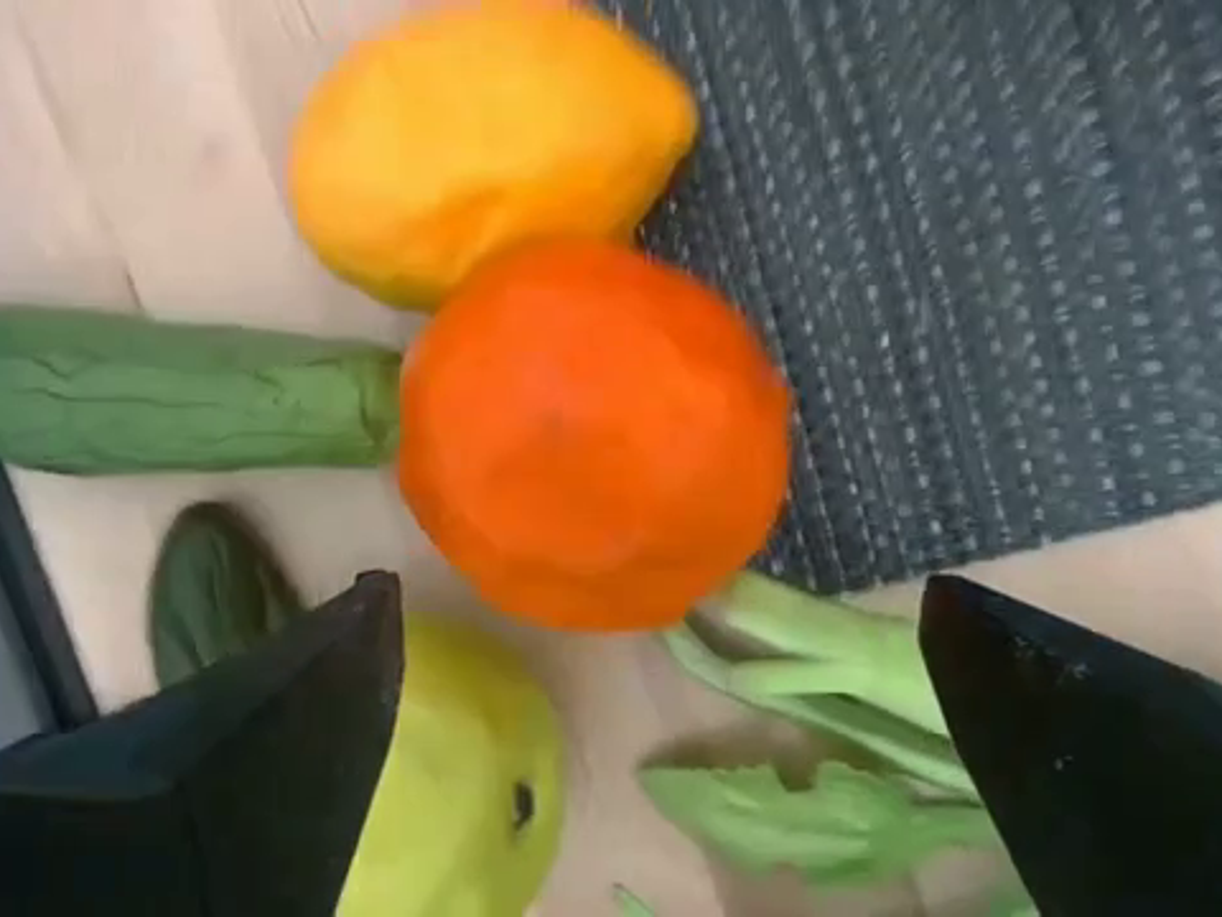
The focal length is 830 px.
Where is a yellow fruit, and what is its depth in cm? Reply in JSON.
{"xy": [492, 136], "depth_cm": 14.2}
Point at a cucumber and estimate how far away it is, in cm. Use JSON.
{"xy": [52, 390], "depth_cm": 18.1}
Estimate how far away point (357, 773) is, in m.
0.09
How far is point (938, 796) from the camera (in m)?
0.18
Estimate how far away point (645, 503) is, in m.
0.13
